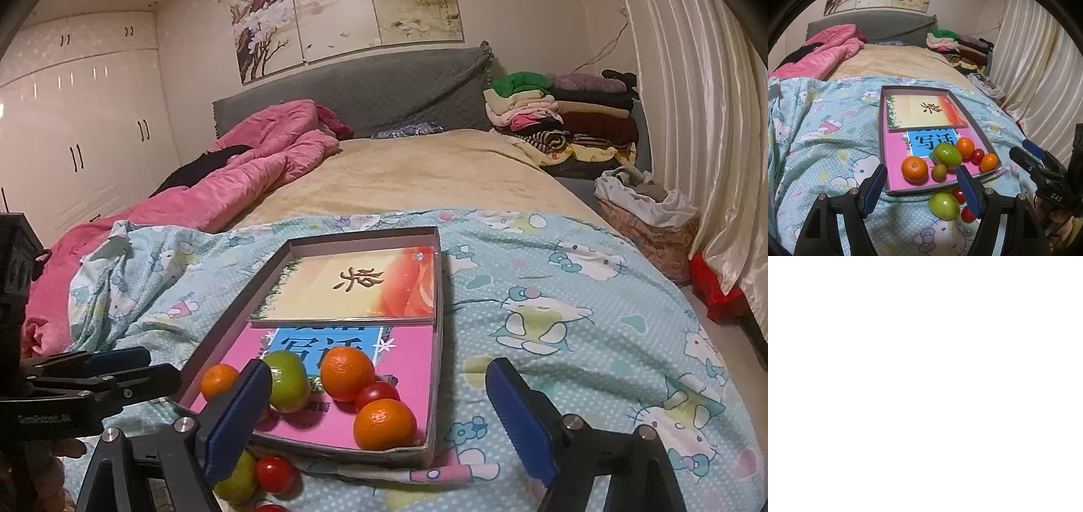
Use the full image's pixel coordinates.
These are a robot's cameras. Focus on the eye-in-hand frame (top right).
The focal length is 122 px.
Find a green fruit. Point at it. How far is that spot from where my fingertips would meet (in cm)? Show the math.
Where the fingertips would meet: pixel (922, 166), depth: about 13.1 cm
Green fruit: pixel (948, 156), depth: about 18.9 cm
Forward = object depth - fingertip depth = 18.9 - 13.1 = 5.8 cm
Right of the fingertips: about 4.0 cm
Down from the fingertips: about 0.0 cm
Total distance = sqrt(forward^2 + right^2 + down^2) = sqrt(5.8^2 + 4.0^2 + 0.0^2) = 7.0 cm
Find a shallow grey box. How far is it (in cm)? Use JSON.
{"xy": [982, 135], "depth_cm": 26.6}
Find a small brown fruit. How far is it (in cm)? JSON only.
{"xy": [939, 172], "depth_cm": 18.1}
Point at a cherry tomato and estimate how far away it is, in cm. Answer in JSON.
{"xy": [977, 156], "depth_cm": 22.1}
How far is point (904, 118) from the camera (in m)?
0.27
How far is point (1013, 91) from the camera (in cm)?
110.2
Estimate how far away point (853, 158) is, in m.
0.19
